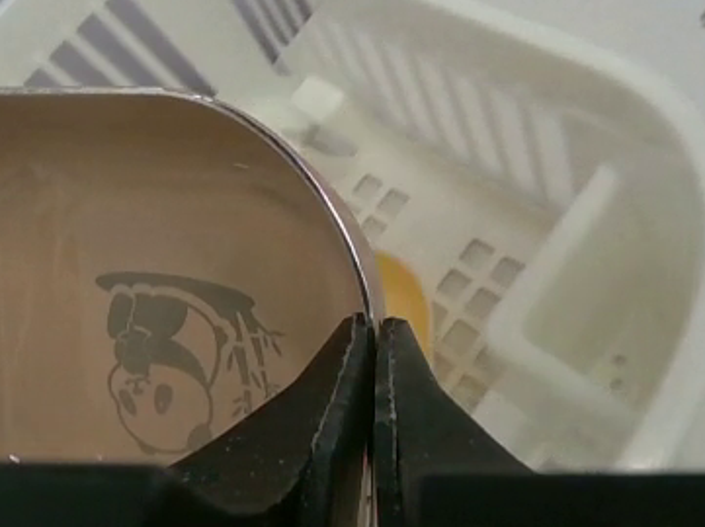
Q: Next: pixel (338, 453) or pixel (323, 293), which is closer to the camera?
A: Pixel (338, 453)
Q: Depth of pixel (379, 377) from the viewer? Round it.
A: About 11 centimetres
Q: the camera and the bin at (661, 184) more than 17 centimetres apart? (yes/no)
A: Yes
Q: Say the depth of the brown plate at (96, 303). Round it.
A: About 20 centimetres
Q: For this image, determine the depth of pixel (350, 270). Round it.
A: About 16 centimetres
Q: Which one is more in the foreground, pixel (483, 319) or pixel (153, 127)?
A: Pixel (153, 127)
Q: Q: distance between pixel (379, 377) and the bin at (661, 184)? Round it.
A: About 19 centimetres
